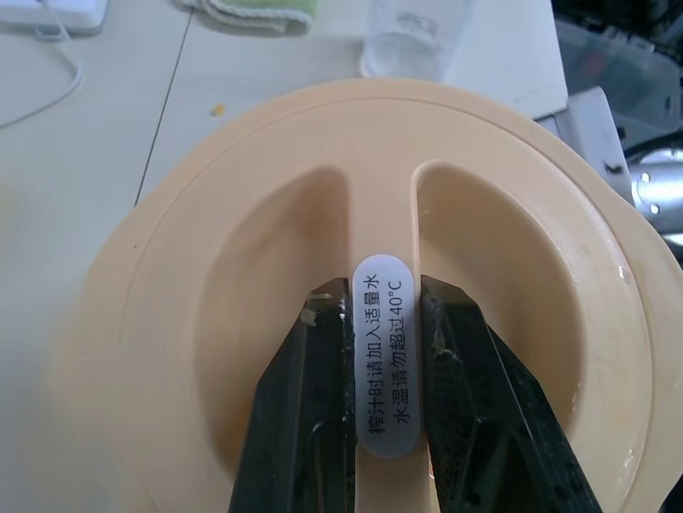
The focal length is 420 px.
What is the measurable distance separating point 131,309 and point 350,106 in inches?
2.91

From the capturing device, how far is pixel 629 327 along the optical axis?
0.095 meters

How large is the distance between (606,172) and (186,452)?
0.602 feet

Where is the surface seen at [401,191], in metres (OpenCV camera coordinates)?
(0.015, -0.016, 0.102)

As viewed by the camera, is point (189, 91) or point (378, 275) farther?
point (189, 91)

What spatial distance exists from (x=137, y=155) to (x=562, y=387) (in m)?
0.350

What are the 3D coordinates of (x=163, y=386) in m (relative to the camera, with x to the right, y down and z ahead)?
(-0.037, 0.027, 0.089)

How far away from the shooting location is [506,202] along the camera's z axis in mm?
106

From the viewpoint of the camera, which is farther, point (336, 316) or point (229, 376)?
point (229, 376)

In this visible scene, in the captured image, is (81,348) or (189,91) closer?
(81,348)

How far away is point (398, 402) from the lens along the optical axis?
0.081 meters

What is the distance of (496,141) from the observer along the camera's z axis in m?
0.111

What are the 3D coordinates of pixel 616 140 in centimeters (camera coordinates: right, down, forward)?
(11.6, -5.0, 17.6)

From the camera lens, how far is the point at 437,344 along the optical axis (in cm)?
7.6

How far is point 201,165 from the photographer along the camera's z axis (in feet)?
0.352

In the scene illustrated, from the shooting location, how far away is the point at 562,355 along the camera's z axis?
9.6 cm

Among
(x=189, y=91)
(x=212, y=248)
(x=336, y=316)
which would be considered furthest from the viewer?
(x=189, y=91)

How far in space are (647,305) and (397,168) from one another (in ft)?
0.216

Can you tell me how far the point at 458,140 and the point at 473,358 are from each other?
2.50 inches

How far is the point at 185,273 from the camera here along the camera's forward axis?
0.098 m

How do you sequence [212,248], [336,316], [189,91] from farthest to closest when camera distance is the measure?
1. [189,91]
2. [212,248]
3. [336,316]

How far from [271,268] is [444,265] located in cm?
5.0

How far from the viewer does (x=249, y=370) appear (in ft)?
0.355
